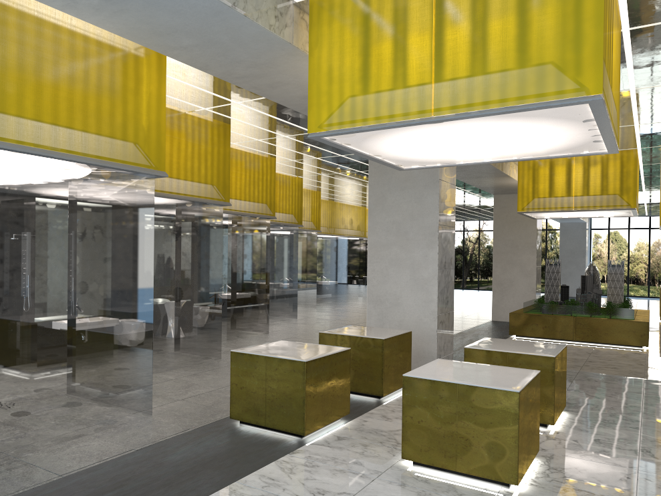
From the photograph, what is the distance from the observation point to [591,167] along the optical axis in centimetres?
1980

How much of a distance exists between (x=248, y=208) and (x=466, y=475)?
12.0 meters

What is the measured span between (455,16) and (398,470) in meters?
5.29

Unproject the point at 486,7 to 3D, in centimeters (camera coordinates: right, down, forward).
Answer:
(157, -252, 659)

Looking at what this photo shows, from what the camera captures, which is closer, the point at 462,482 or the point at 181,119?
the point at 462,482

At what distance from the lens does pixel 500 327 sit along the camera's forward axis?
24.2m

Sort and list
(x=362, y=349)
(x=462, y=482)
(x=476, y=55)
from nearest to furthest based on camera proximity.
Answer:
(x=476, y=55) < (x=462, y=482) < (x=362, y=349)

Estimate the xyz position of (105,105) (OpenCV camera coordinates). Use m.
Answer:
(-3.16, -2.05, 7.70)

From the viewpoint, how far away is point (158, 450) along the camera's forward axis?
7218 mm

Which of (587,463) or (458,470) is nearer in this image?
(458,470)

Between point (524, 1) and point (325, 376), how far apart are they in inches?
208

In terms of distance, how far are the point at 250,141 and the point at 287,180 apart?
22.3 feet

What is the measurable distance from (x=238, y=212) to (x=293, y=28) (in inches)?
398

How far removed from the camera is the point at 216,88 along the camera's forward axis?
36.5 feet

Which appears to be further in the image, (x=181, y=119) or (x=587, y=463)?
(x=181, y=119)

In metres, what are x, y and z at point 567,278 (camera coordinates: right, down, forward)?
(16.63, 2.26, 46.77)

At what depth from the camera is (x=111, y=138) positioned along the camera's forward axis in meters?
7.82

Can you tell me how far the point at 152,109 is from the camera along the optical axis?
8.60 m

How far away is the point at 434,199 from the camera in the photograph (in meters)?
13.6

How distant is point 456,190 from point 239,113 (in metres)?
18.2

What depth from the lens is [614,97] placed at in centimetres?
801

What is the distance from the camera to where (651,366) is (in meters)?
16.4

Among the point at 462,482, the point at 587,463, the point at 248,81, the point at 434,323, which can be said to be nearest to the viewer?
the point at 462,482
